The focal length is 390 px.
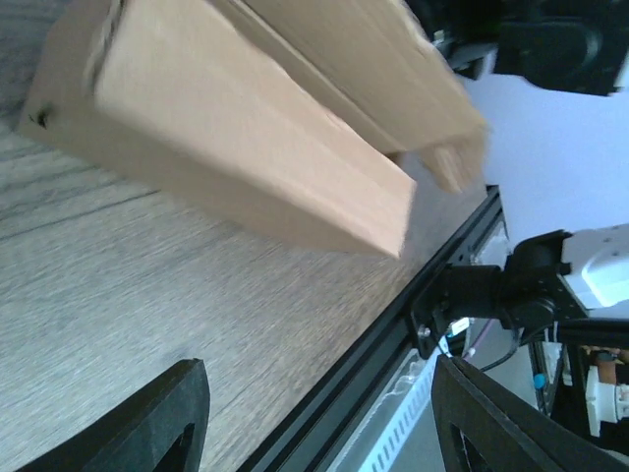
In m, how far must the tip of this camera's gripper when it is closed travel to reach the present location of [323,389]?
0.23

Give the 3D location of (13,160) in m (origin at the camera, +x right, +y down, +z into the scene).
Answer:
(-0.134, -0.034, 0.167)

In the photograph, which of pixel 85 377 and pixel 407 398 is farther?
pixel 407 398

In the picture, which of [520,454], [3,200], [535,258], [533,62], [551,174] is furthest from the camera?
[551,174]

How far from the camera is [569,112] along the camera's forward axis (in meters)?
0.58

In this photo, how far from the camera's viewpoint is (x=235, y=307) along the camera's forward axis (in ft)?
0.82

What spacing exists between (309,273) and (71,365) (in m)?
0.17

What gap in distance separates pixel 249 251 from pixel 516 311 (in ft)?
0.92

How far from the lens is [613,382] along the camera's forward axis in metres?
1.19

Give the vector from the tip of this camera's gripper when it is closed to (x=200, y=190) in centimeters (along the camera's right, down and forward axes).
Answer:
(-5.8, -5.9, 9.3)

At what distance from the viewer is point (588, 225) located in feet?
2.08

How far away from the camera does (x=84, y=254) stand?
185mm

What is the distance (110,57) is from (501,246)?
2.296ft

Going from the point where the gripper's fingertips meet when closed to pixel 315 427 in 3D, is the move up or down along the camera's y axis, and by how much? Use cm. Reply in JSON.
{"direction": "down", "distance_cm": 11.0}

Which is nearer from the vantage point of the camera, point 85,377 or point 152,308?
point 85,377

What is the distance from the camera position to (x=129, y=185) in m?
0.20

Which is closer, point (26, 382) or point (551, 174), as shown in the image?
point (26, 382)

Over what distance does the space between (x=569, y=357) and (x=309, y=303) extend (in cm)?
125.0

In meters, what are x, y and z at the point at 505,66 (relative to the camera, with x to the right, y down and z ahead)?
(0.123, -0.114, 0.251)

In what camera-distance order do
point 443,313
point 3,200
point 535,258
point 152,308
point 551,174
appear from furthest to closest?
point 551,174
point 443,313
point 535,258
point 152,308
point 3,200

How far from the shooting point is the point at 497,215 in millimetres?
681

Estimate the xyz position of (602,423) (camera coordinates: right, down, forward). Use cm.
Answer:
(90.0, 58.1, 120.5)

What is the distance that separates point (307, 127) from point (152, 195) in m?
0.10

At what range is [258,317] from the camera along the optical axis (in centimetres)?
26.4

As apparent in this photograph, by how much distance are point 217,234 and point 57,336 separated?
101mm

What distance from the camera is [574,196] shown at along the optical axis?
0.63 m

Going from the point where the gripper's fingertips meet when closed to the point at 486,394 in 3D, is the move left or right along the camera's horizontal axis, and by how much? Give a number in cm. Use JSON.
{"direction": "right", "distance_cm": 3.0}
